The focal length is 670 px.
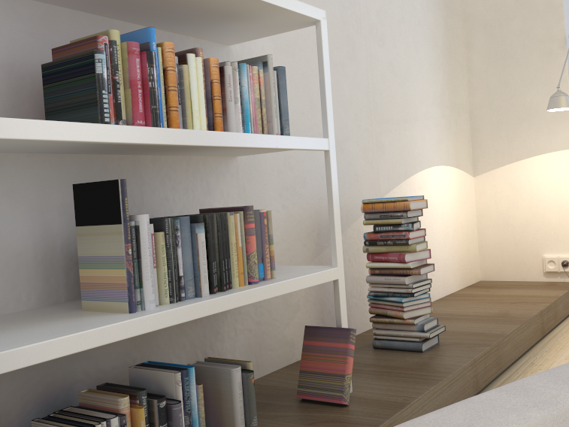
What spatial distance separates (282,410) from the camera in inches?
90.3

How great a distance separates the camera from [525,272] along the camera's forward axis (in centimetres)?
482

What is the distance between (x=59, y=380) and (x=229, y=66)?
1055mm

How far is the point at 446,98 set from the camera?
181 inches

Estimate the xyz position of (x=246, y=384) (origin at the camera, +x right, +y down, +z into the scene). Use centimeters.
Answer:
(-11, 52, 203)

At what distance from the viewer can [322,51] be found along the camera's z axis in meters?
2.38

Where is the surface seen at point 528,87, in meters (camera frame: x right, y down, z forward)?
(1.74, -0.90, 4.72)

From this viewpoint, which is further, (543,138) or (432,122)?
(543,138)

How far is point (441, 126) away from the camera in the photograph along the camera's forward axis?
14.8 feet

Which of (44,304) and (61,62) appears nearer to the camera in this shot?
(61,62)

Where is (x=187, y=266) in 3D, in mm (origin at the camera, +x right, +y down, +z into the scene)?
(-269, 147, 1854)

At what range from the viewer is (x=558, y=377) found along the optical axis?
3.46ft

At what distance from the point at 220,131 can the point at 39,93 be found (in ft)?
1.75

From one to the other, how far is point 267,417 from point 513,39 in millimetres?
3607

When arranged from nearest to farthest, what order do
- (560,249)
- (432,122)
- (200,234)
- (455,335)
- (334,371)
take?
1. (200,234)
2. (334,371)
3. (455,335)
4. (432,122)
5. (560,249)

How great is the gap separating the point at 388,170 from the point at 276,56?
3.78 ft

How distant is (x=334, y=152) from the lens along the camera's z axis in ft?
7.91

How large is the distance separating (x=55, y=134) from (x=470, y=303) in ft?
10.5

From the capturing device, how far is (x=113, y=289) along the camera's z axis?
67.4 inches

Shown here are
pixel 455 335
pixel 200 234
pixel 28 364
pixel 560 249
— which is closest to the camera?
pixel 28 364

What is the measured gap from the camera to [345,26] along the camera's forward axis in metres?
3.46

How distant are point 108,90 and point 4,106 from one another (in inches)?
15.6

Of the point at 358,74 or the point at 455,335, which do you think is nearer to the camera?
the point at 455,335
